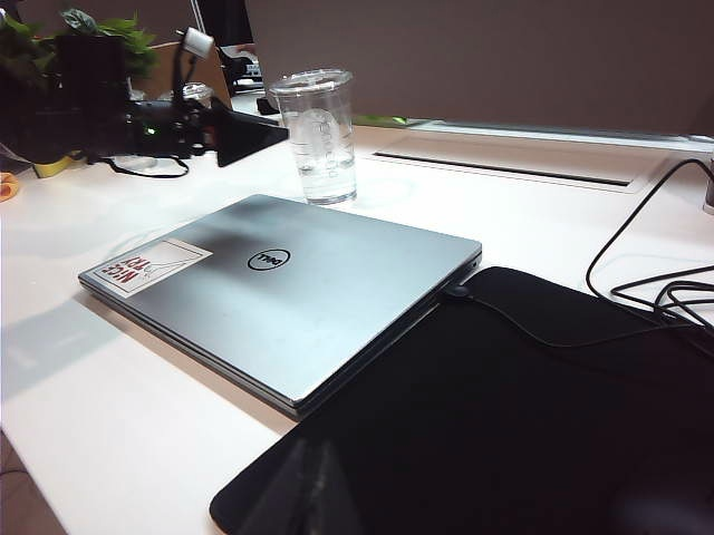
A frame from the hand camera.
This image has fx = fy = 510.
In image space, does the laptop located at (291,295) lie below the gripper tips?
No.
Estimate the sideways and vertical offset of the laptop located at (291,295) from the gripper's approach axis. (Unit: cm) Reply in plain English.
You'd move 5.6 centimetres left and 15.6 centimetres down.
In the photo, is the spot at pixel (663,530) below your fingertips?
Yes.
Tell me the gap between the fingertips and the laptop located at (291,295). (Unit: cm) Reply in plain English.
About 32.2 centimetres from the laptop located at (291,295).
